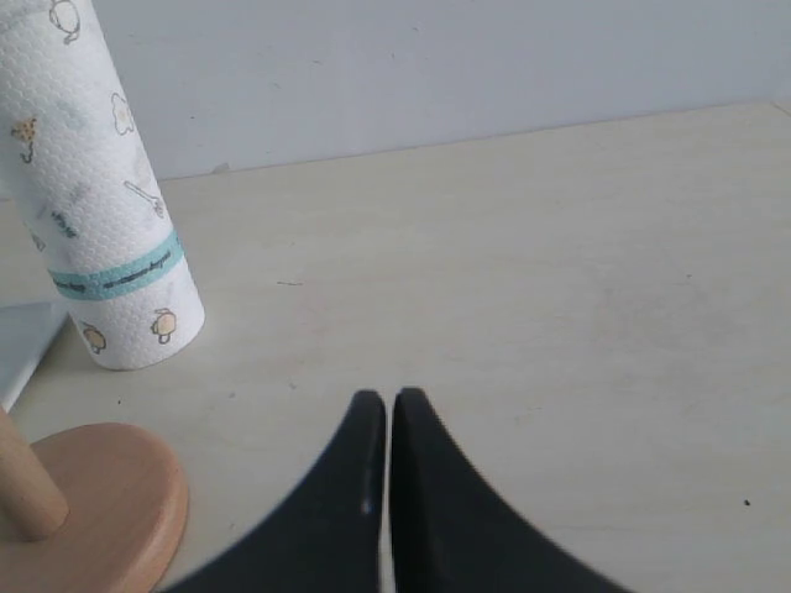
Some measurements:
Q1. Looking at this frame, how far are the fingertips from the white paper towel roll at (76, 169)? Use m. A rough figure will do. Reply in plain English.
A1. 0.31m from the fingertips.

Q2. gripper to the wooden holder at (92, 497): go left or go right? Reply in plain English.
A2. Left, judging by the image.

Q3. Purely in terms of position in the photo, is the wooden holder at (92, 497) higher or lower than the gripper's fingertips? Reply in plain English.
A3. In the photo, the wooden holder at (92, 497) appears lower than the gripper's fingertips.

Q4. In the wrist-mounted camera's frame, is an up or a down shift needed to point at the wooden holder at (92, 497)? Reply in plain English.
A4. The gripper should go down.

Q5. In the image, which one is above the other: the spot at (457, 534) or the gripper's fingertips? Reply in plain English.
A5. In the image, the gripper's fingertips are above the spot at (457, 534).

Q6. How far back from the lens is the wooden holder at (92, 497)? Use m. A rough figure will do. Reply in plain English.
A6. It's about 0.31m away.

